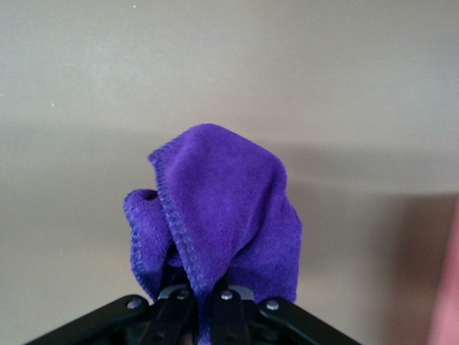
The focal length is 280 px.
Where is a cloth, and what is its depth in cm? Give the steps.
Position in the image: (219, 217)
Endpoints: (132, 270), (285, 192)
Apparent size = √((285 − 132)² + (270 − 192)²) = 172 px
Real size ≈ 9.4 cm
Depth = focal length × real size ÷ apparent size = 280 × 9.4 ÷ 172 = 15.3 cm
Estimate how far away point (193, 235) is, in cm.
12.7
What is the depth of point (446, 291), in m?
0.305
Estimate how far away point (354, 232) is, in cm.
29.9
